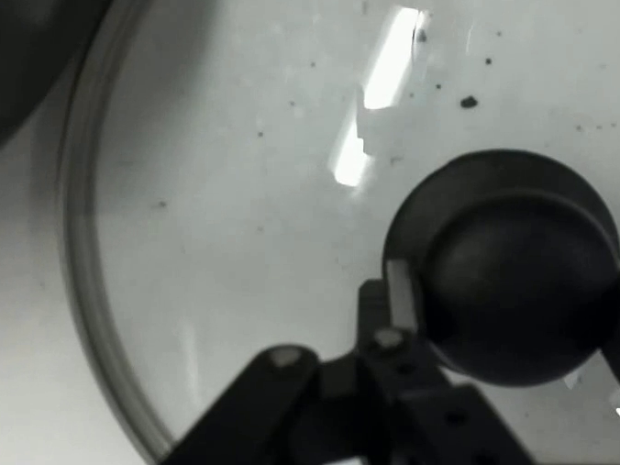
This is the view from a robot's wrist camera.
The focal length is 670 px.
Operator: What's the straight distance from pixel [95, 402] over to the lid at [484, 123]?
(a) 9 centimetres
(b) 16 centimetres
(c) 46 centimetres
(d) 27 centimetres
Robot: b
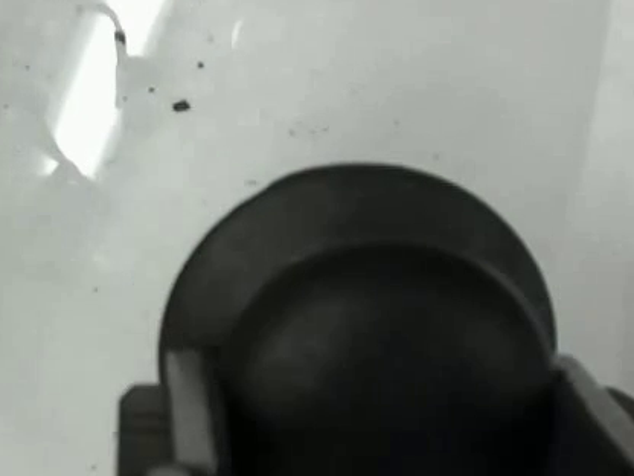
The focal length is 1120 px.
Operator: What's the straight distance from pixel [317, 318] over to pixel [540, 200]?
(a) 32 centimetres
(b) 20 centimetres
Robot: b
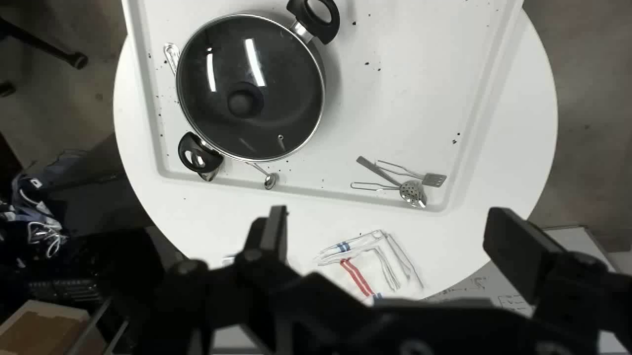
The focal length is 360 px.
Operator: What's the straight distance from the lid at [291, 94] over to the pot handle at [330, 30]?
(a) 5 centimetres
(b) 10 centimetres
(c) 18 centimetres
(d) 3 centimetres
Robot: c
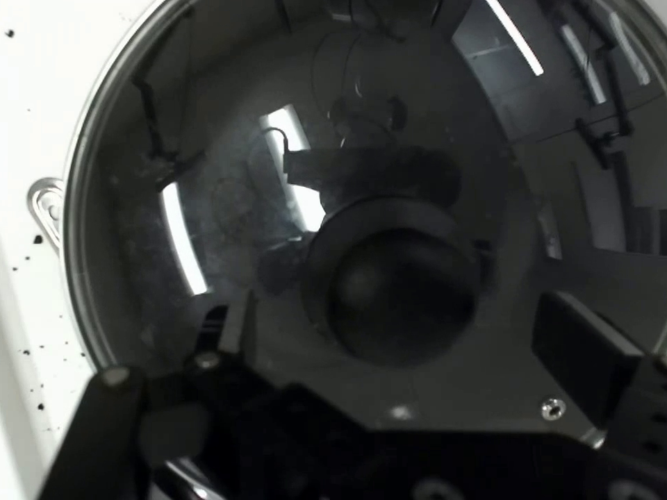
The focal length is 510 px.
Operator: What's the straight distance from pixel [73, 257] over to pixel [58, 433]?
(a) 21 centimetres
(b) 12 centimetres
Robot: a
